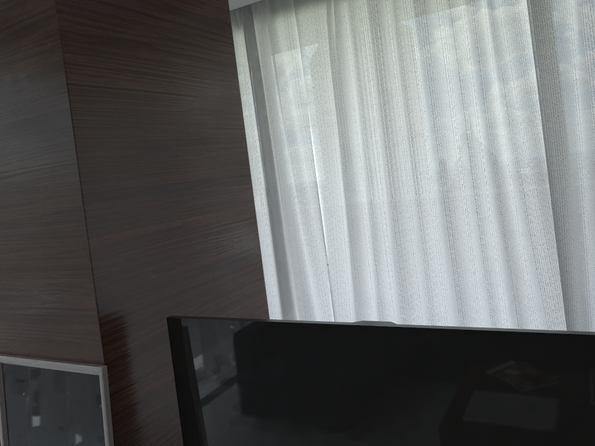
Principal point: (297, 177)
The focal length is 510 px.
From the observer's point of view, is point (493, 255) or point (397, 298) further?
point (397, 298)

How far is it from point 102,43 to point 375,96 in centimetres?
145

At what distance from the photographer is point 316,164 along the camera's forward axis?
107 inches

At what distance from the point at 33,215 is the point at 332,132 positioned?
1565mm

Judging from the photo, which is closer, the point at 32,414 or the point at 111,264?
the point at 111,264

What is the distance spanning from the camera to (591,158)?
2040 millimetres

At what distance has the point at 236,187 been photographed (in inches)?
77.2

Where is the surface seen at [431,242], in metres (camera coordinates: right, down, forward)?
(0.64, 0.31, 2.46)

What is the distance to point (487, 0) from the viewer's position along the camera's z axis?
86.7 inches

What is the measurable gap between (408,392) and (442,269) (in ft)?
4.67

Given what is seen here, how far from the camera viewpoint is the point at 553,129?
2.12 m

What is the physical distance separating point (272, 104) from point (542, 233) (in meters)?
1.47

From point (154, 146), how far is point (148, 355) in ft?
2.06

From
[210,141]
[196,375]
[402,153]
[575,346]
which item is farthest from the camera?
[402,153]

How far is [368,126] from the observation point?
2.56 metres

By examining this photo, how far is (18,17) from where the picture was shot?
56.4 inches

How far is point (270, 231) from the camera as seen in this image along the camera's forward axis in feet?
9.58

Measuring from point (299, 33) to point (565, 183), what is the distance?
147 cm

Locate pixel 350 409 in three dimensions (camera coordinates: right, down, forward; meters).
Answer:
(0.12, 0.54, 1.19)

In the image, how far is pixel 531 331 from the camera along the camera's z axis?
3.24 feet

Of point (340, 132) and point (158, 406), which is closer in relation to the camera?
point (158, 406)

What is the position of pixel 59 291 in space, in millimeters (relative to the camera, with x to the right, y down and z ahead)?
(-666, 321, 1436)

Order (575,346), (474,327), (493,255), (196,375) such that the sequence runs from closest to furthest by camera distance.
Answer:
(575,346)
(474,327)
(196,375)
(493,255)
